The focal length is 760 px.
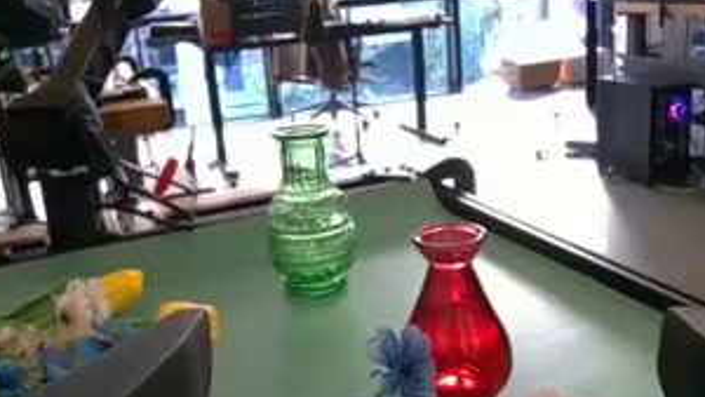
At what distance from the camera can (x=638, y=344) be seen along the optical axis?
500 mm

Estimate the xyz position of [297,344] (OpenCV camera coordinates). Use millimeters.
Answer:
(-39, 103, 544)

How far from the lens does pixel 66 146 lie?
70.5cm

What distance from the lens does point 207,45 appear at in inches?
158.76

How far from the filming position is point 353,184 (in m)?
0.91

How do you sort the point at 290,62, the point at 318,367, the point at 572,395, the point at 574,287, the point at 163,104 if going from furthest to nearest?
the point at 290,62, the point at 163,104, the point at 574,287, the point at 318,367, the point at 572,395

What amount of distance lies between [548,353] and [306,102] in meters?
3.96

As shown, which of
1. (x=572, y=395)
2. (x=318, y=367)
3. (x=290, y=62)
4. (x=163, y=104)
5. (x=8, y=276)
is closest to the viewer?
(x=572, y=395)

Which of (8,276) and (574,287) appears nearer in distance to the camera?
(574,287)

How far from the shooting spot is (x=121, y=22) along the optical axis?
81.3 centimetres

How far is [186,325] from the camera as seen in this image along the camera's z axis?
0.328ft

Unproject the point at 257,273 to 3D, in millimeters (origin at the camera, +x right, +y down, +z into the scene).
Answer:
(-83, 66, 680)

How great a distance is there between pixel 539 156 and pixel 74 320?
3.73 m

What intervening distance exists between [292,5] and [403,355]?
4011mm

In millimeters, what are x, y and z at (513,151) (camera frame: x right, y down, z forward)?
(859, -251, 4075)

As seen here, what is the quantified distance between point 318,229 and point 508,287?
15.8 cm

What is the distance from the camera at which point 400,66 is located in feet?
14.92

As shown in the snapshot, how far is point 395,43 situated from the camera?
4517mm

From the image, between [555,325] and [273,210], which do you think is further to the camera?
[273,210]

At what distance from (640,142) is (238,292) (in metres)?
3.28

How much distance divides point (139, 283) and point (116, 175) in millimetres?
157

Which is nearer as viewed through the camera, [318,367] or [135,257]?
[318,367]

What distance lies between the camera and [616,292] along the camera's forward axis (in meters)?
0.58
